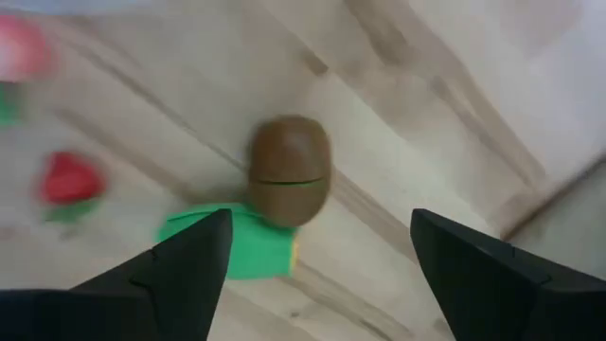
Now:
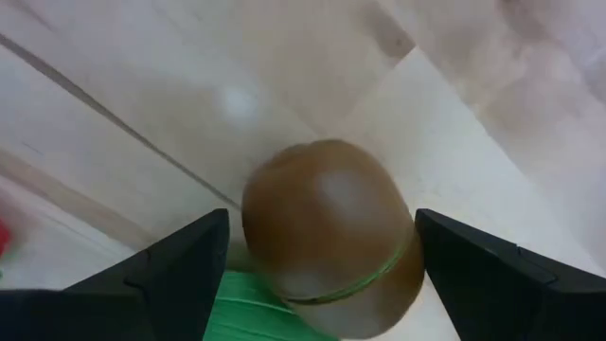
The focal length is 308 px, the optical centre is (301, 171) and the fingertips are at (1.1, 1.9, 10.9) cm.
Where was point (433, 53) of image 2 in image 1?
[343, 75]
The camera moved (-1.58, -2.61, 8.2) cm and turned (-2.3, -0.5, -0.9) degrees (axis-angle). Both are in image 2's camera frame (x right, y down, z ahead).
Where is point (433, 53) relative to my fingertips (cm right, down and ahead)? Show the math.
Match in image 1: (343, 75)
Lens distortion: small
Corrected for the turn = (343, 75) rotated by (2.3, 0.5, 0.9) degrees = (348, 62)
Parallax in x = 348 - 433 = -85 px
Pixels from centre = 348 - 301 = 47 px
Depth = (focal length · move right - pixels from centre · move ahead) / parallax = (308 · (-1.58) - 47 · 8.2) / (-85) = (-486.64 - 385.4) / (-85) = -872.04 / (-85) = 10.3 cm
Right of the camera = (x - centre x) · depth / focal length = (433 - 301) · 10.3 / 308 = 4.4 cm
Down from the camera = (y - centre y) · depth / focal length = (53 - 171) · 10.3 / 308 = -3.9 cm
Offset = (right, down, depth) - fingertips = (4.4, -3.9, 10.3) - (1.1, 1.9, 10.9) = (3.3, -5.8, -0.6) cm
Would closing now pinch that exact spot? no
